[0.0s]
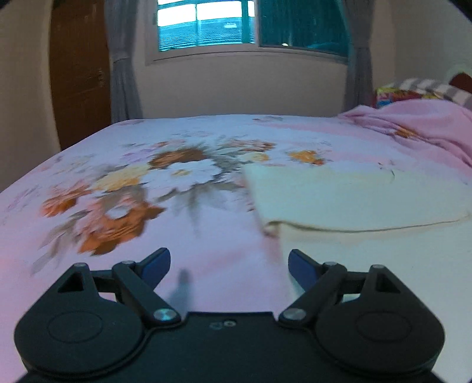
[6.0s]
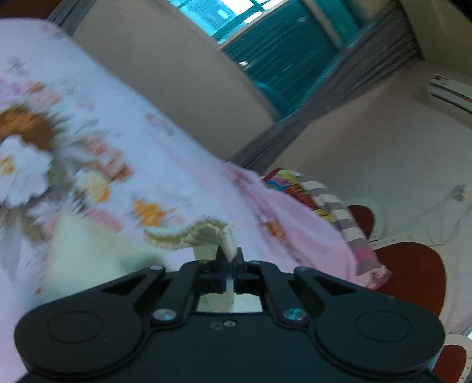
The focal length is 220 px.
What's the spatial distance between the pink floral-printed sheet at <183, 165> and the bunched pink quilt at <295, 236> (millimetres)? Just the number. 423
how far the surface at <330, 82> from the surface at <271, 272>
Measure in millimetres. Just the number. 1797
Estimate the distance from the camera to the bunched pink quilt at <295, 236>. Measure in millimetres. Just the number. 704
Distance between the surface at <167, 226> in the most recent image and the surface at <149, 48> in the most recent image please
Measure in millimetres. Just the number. 1360
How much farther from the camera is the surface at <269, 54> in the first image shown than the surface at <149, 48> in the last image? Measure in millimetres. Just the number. 232
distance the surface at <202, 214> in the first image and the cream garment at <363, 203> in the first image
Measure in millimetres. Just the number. 218
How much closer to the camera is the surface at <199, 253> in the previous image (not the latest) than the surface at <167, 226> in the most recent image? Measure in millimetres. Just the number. 155
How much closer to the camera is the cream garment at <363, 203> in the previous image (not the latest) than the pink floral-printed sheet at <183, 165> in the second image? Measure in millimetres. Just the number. 338
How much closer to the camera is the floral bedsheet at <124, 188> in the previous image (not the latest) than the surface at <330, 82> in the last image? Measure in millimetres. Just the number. 1072
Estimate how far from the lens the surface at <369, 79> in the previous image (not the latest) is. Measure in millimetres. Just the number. 1219
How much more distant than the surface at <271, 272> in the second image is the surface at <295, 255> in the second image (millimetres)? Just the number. 579
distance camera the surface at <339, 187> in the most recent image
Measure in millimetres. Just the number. 1480
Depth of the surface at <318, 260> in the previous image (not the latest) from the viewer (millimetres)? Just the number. 187
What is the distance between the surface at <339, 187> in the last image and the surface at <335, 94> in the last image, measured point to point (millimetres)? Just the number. 772
